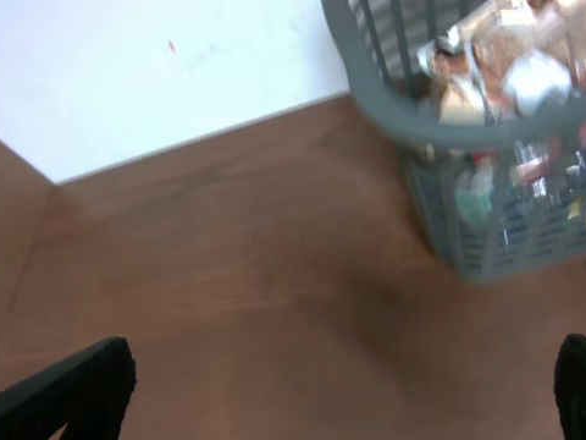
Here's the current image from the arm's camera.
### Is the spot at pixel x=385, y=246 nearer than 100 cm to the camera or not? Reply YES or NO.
YES

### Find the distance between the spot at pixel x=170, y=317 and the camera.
52.4 cm or so.

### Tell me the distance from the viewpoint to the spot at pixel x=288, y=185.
Estimated at 58.4 cm.

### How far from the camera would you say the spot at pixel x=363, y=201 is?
Its depth is about 52.4 cm.

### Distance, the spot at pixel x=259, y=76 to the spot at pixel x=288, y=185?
Looks like 18.1 cm.

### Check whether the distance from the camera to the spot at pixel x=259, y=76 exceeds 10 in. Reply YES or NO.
YES

